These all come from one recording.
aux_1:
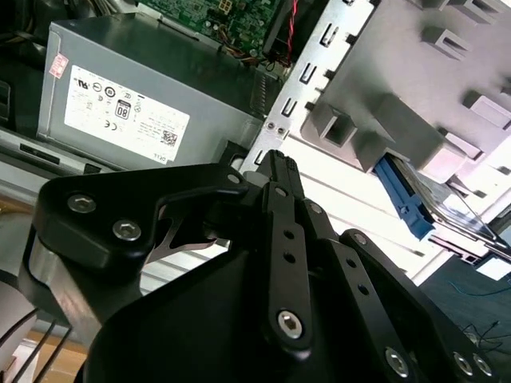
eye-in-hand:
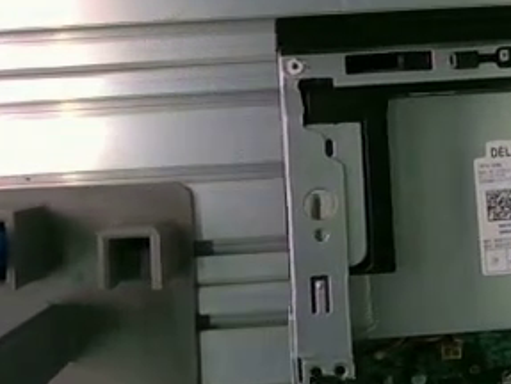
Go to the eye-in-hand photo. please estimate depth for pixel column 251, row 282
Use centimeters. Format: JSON {"result_cm": 38.5}
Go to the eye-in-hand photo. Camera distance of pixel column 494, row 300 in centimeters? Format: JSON {"result_cm": 22.3}
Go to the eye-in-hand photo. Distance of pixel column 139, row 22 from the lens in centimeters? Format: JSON {"result_cm": 38.1}
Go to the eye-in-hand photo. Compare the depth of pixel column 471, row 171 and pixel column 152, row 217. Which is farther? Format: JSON {"result": "pixel column 152, row 217"}
